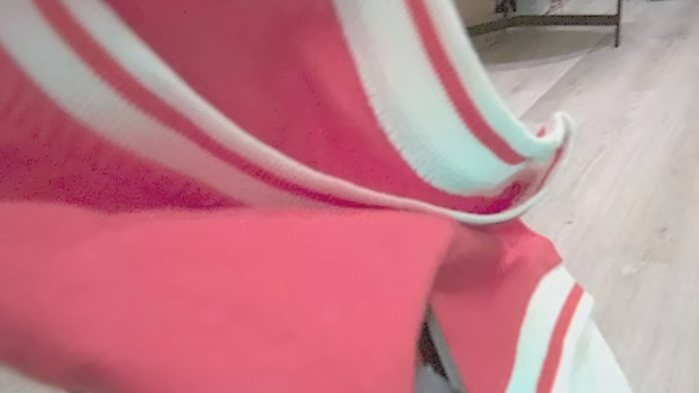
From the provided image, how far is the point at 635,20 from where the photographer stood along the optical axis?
250.2cm

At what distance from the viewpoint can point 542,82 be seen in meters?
1.955

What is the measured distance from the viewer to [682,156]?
1.329 m

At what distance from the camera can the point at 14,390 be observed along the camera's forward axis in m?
1.000

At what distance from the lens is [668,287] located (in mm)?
934

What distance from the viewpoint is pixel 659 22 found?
2445mm

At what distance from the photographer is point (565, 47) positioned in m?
2.324

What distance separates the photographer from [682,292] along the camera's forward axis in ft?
3.010

